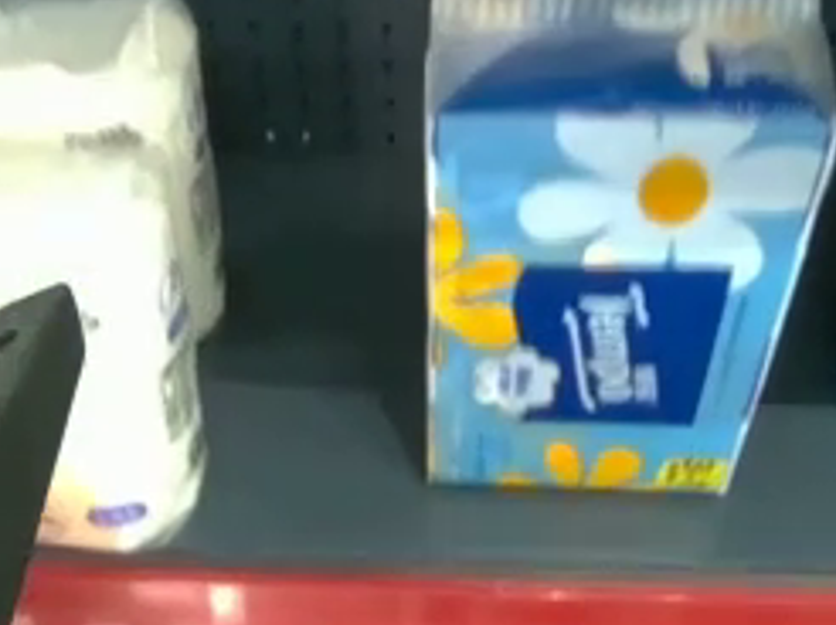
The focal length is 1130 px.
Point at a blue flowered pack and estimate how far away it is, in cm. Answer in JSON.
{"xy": [630, 52], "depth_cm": 37.4}
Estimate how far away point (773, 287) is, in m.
0.409
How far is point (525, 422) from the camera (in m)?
0.466
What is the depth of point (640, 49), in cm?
37.5
